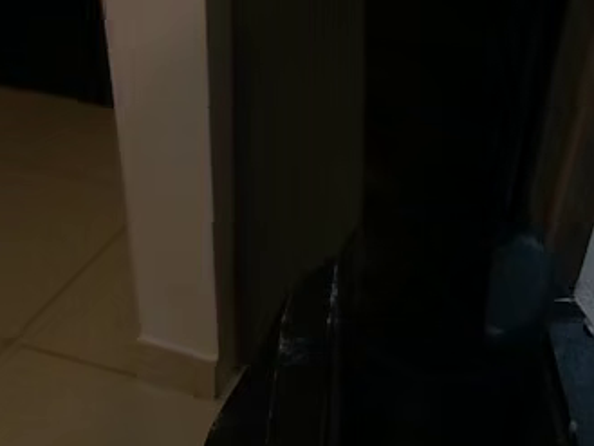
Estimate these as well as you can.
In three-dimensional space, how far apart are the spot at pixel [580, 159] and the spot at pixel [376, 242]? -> 74.5 centimetres
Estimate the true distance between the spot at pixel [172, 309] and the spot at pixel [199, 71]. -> 33.4 centimetres
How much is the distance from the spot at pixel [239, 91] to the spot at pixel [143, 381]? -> 46.7 centimetres
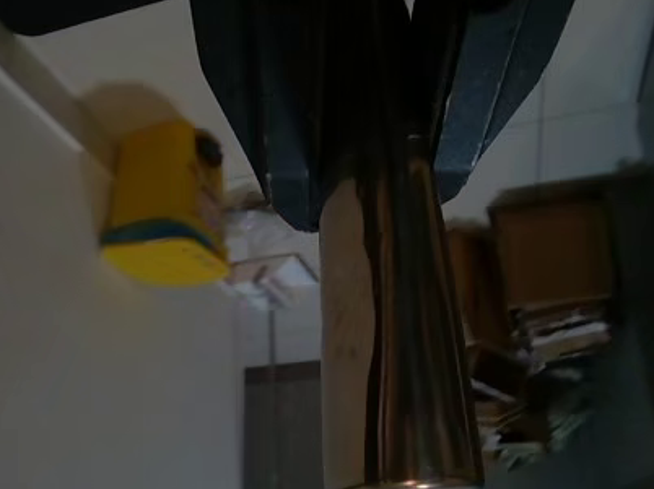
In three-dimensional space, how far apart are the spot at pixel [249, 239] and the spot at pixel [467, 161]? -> 129.5 centimetres
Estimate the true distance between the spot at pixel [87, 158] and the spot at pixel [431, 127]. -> 111.1 centimetres
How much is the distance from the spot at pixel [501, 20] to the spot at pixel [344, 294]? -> 3.3 centimetres
